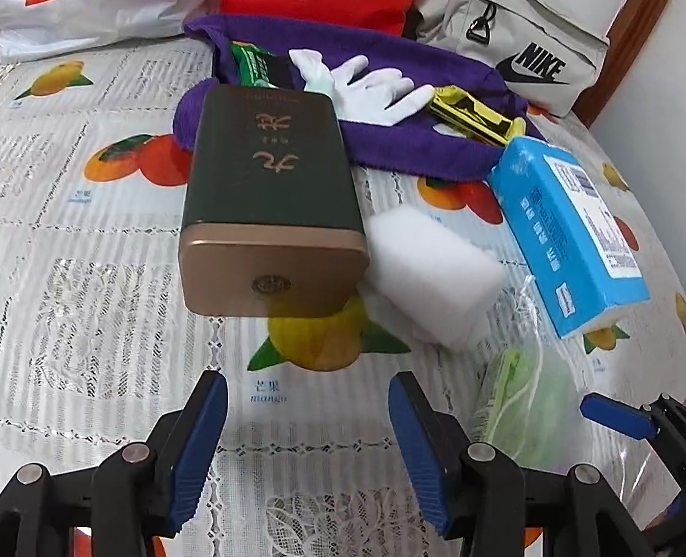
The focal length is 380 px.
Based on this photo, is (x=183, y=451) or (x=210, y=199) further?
(x=210, y=199)

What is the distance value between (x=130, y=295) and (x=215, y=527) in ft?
0.402

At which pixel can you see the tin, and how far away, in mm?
(269, 202), 152 mm

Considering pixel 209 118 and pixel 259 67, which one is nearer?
pixel 209 118

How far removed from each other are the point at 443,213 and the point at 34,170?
0.306 m

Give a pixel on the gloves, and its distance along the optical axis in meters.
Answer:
[364,85], 0.320 meters

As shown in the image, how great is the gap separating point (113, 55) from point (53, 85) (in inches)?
2.93

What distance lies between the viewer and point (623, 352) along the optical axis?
0.264 metres

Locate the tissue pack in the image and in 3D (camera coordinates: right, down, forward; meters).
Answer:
(566, 232), at (0.159, -0.032, 0.233)

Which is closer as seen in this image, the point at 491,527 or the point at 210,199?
the point at 491,527

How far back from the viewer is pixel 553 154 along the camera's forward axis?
0.898 feet

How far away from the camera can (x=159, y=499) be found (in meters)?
0.062

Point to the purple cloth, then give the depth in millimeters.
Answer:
[437, 146], 268 millimeters

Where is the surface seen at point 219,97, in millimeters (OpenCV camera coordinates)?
(-67, -102, 185)

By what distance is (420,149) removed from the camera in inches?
10.43

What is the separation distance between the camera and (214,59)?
258 millimetres

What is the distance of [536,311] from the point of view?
0.832 ft

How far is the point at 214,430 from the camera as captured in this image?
0.100 m

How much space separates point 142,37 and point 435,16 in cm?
36.0

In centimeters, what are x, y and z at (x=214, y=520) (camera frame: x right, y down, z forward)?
(-5.3, 10.5, 13.1)

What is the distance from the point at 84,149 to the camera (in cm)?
21.6

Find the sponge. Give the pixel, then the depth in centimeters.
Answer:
(431, 275), 18.9 centimeters
